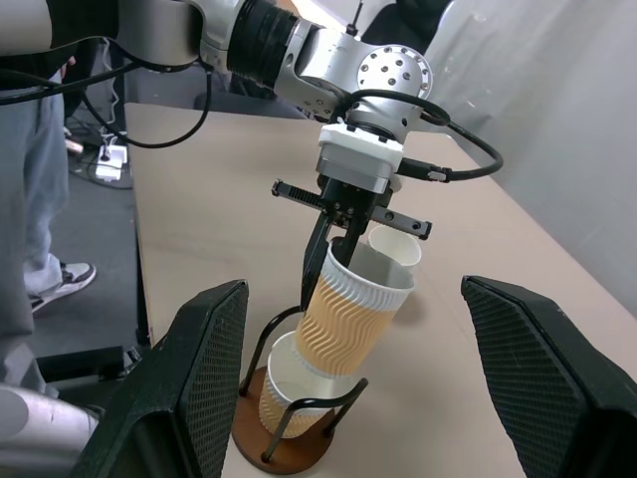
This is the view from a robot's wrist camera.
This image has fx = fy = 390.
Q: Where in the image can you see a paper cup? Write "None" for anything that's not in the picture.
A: (353, 310)
